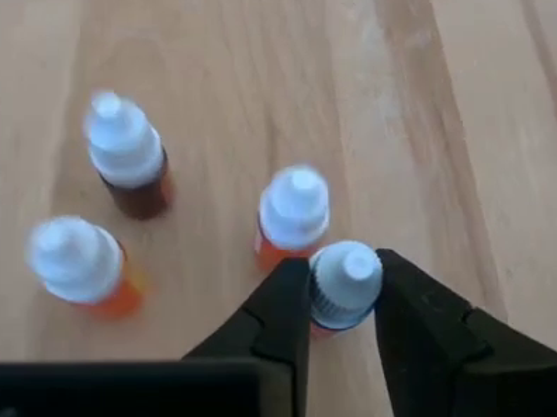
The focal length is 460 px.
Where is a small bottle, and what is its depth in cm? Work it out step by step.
Pixel: (127, 152)
Opposite edges: (98, 171), (159, 136)
Size in the image = sqrt((159 - 98)^2 + (171 - 136)^2) = 70 px
True size ≈ 1.7 cm
Distance from the camera = focal length * true size / size in the image = 460 * 1.7 / 70 = 11.2 cm
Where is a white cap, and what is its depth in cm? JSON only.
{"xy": [345, 264], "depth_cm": 9.1}
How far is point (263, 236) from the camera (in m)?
0.116
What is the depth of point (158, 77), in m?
0.162
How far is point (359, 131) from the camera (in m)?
0.162
